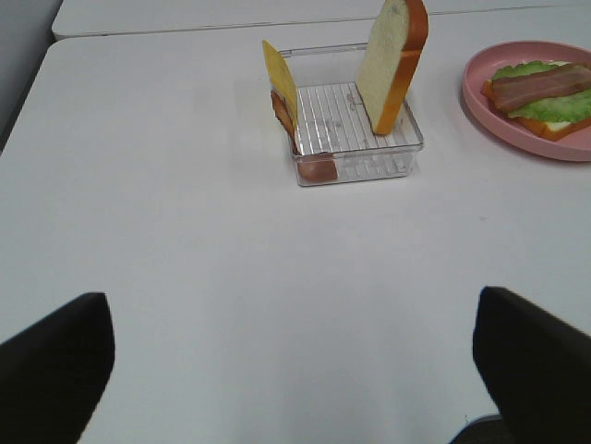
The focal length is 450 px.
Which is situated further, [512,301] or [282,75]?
[282,75]

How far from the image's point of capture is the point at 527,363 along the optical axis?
98 mm

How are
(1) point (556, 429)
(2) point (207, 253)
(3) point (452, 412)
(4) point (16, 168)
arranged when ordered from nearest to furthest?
1. (1) point (556, 429)
2. (3) point (452, 412)
3. (2) point (207, 253)
4. (4) point (16, 168)

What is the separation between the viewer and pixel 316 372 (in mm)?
355

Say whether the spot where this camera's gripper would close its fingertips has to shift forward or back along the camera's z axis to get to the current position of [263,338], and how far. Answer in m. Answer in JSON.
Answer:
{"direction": "forward", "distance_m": 0.253}

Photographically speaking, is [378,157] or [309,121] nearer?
[378,157]

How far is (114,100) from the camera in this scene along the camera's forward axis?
578mm

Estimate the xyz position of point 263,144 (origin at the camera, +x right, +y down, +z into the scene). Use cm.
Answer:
(-3.5, -6.6, 52.5)

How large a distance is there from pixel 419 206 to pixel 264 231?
0.523 ft

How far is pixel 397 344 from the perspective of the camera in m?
0.369

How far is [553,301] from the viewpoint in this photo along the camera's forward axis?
393 millimetres

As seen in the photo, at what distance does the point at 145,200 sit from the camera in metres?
0.472

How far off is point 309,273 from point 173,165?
203 mm

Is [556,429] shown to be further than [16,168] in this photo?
No

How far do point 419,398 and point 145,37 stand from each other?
0.598 metres

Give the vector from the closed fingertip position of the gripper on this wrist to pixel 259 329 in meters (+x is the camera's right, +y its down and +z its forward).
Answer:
(-0.028, 0.074, 0.258)

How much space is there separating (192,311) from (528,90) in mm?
444

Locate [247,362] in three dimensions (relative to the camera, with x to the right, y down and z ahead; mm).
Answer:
(-36, 126, 361)

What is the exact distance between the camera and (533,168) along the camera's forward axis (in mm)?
496

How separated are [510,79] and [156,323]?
1.558 ft

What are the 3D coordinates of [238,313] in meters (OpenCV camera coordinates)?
(-0.047, 0.095, 0.389)

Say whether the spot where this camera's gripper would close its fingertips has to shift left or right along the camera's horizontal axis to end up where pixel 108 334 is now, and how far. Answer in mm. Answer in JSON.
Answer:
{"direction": "left", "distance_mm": 47}

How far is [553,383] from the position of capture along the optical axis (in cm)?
9.0

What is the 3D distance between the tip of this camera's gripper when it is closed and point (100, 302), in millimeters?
49

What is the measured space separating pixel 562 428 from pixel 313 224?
36.5cm

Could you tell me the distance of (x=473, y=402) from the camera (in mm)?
340

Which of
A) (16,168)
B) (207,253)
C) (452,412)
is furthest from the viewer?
(16,168)
